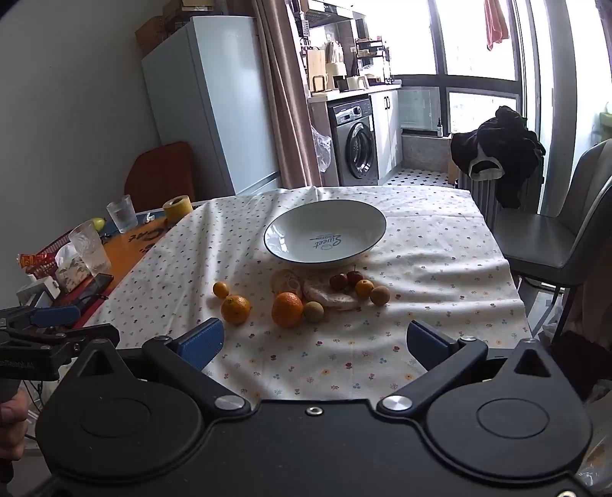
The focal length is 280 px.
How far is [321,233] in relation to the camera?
1.714 ft

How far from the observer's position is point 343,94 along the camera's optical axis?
1.701 meters

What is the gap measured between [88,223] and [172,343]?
0.663 meters

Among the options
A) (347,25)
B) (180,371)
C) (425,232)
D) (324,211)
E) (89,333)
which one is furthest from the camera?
(347,25)

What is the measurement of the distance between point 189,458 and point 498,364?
8.9 cm

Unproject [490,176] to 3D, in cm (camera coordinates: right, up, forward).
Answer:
(78.7, 33.4, 106.1)

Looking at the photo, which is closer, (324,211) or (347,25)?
(324,211)

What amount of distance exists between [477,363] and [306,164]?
1.529 meters

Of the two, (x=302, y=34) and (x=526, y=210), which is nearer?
(x=526, y=210)

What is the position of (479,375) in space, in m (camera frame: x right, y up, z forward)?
(0.053, -0.040, 0.074)

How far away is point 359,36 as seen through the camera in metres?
2.356

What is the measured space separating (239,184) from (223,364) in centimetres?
106.5

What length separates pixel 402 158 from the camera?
112.06 inches

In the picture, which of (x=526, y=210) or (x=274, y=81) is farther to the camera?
(x=274, y=81)

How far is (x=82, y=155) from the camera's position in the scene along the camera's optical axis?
3.235 feet

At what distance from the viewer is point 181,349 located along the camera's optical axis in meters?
0.089

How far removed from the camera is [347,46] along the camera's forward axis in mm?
2391

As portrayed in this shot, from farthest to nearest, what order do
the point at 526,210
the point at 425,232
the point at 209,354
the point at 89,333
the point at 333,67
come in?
the point at 333,67 → the point at 526,210 → the point at 425,232 → the point at 89,333 → the point at 209,354

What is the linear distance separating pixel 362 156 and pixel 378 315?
1.933 m

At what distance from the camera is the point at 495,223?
101.6 cm

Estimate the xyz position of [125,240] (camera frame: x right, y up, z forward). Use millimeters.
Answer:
(-544, 34, 696)

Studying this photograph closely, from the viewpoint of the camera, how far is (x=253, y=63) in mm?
1130

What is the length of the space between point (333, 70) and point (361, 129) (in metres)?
0.576
